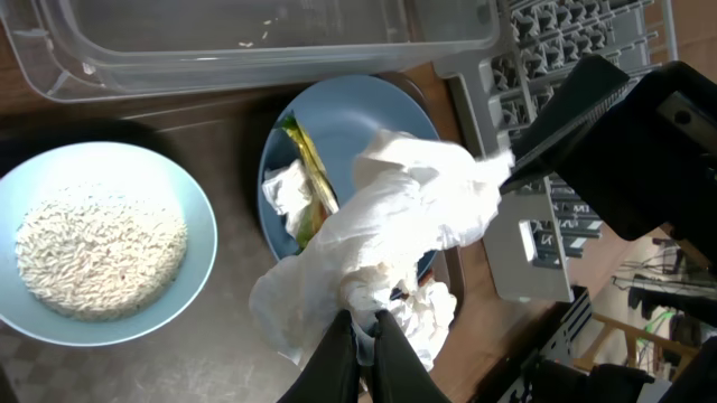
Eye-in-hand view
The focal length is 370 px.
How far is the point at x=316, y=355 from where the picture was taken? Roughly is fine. Approx. 7 centimetres
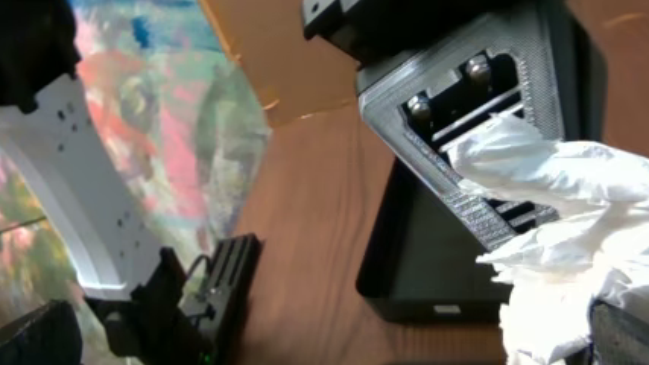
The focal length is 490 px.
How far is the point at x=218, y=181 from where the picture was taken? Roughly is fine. Approx. 114 centimetres
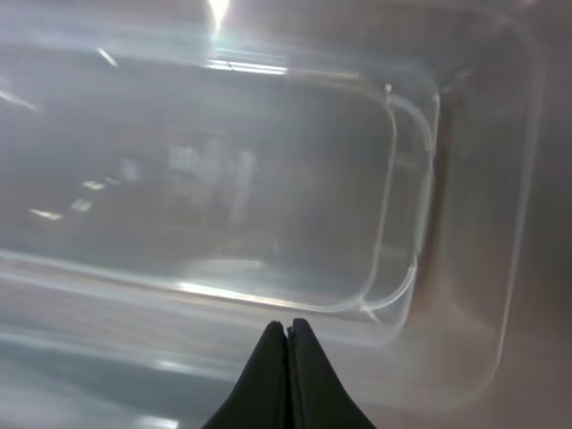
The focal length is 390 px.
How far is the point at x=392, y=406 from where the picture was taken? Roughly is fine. Approx. 19 centimetres
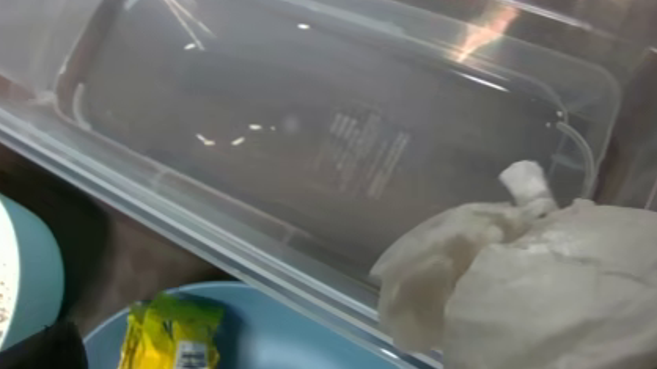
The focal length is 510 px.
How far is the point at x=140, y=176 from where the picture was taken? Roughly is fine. Approx. 29 centimetres
